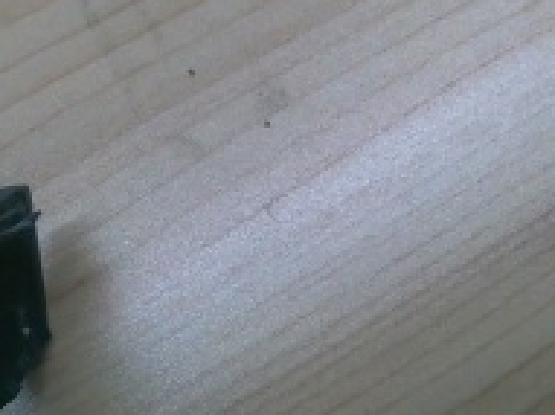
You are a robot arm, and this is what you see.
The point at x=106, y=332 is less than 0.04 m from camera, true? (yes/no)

no

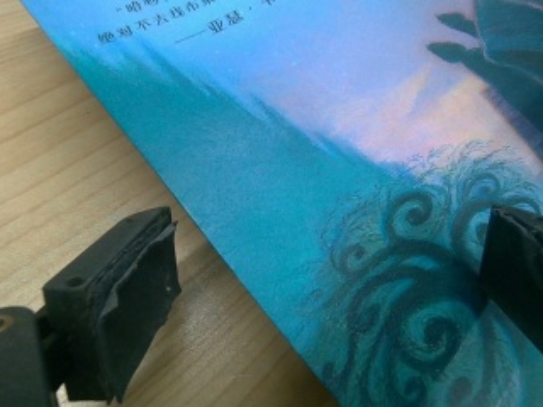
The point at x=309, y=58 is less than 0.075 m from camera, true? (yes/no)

no

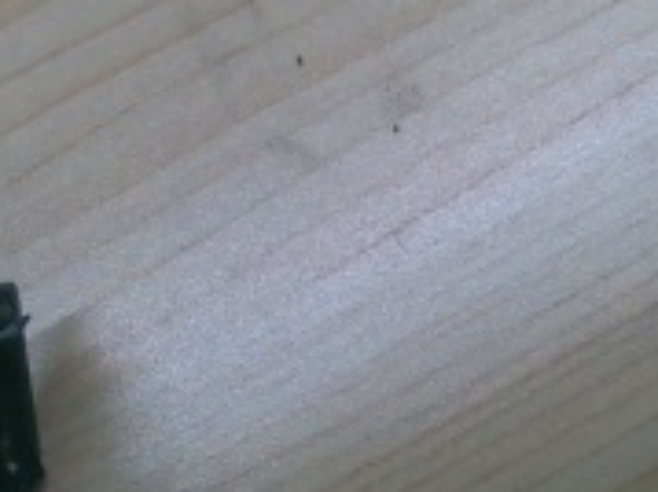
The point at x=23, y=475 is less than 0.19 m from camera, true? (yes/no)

yes

